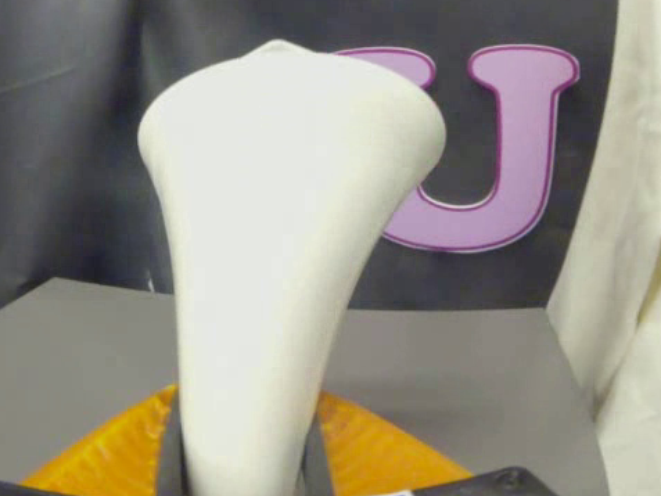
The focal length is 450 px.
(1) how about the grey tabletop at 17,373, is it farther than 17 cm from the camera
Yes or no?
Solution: yes
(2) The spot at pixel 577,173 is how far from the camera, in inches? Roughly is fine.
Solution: 20 in
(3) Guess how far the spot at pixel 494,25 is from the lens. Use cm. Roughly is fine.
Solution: 45 cm
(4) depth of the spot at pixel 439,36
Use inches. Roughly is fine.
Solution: 19 in
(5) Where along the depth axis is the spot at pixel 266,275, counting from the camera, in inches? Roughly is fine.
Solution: 5 in
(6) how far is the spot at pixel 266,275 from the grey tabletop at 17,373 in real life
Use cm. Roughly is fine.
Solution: 32 cm
